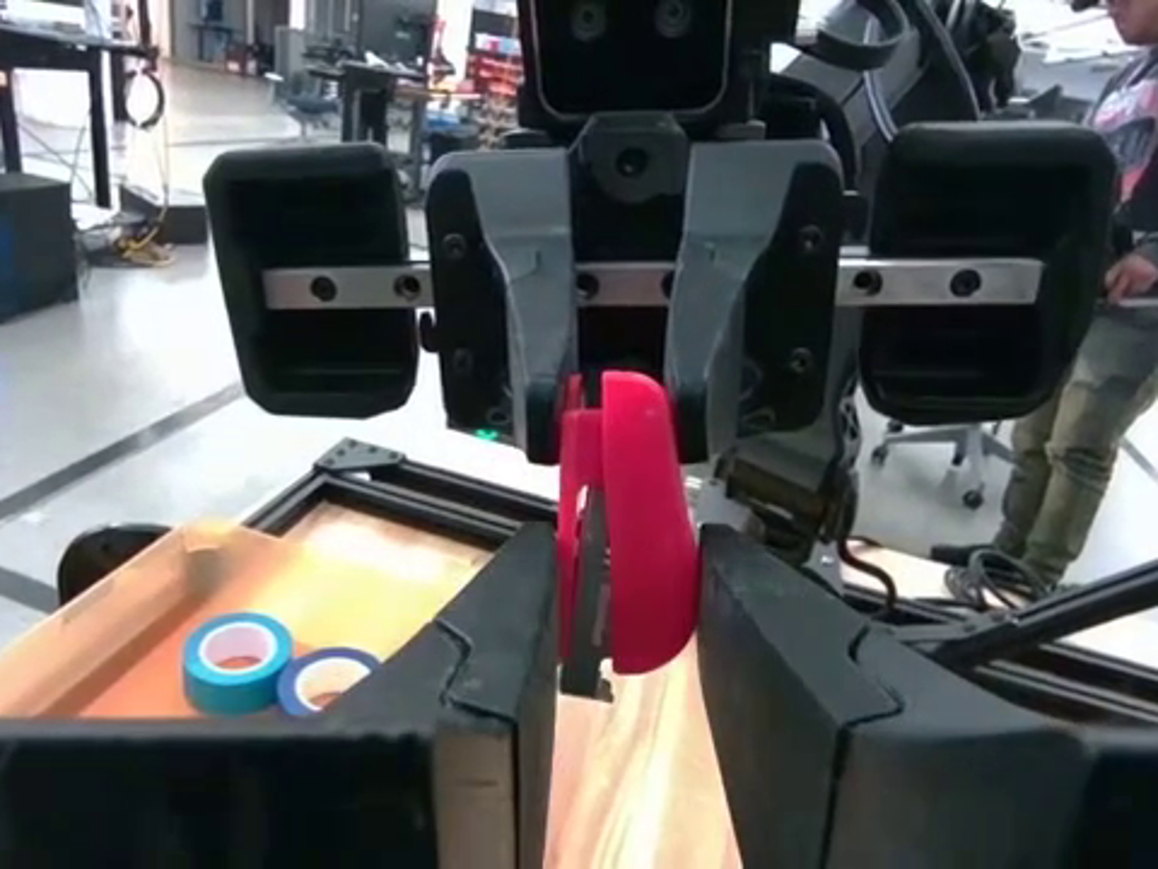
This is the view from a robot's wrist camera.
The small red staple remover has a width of 0.018 m.
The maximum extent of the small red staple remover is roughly 0.039 m.
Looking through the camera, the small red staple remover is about 0.101 m away.
